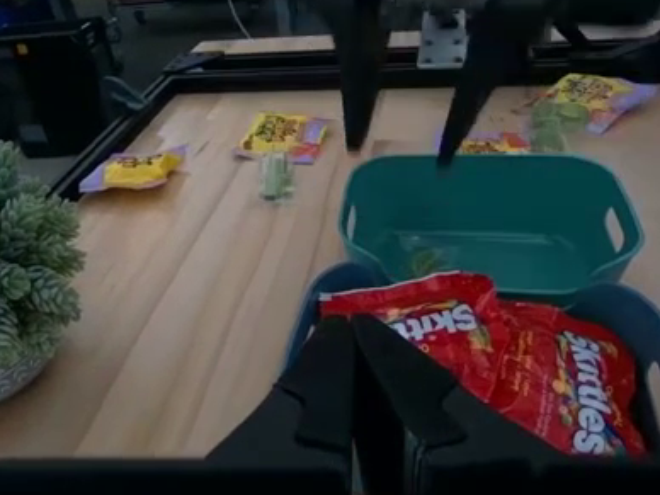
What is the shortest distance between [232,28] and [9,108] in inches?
52.51

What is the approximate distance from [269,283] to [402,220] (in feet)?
0.330

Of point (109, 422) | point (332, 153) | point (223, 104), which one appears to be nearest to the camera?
point (109, 422)

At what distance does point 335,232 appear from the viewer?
403mm

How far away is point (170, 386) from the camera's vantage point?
0.303m

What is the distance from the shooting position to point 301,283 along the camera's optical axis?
1.188 ft

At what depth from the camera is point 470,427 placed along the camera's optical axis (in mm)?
64

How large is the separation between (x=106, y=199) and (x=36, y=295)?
22.7 cm

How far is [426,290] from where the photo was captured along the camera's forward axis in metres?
0.263

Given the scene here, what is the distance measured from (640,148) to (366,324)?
444 millimetres

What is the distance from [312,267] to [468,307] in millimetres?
148

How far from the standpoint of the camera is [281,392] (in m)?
0.072

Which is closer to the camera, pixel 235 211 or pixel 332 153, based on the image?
pixel 235 211

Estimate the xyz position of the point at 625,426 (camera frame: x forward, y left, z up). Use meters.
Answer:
(0.220, -0.113, -0.069)

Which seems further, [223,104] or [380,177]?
[223,104]

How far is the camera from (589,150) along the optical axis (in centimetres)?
46.4

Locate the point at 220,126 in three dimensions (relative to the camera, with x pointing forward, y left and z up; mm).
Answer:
(556, 113, 123)

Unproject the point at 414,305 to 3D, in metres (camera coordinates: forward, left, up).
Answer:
(0.255, -0.038, -0.026)

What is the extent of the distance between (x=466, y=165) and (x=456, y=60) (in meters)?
0.279

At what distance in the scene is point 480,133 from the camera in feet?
1.638

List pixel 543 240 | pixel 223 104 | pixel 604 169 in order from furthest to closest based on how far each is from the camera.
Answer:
1. pixel 223 104
2. pixel 543 240
3. pixel 604 169

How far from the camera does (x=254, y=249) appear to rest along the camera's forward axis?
39.4 centimetres
